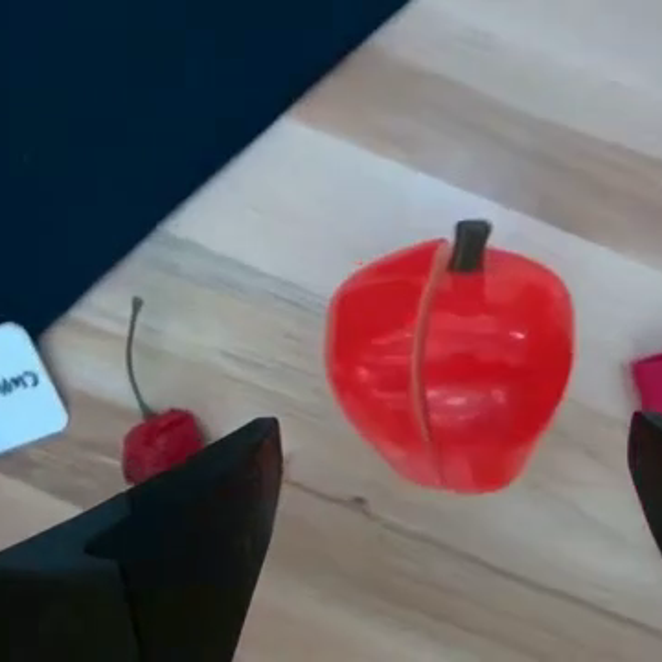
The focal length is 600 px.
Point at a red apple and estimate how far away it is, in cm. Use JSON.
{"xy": [449, 355], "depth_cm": 12.2}
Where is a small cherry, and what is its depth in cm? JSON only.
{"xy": [157, 442], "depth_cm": 16.3}
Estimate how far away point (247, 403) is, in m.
0.176
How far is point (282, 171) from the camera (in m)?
0.172
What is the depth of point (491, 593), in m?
0.176
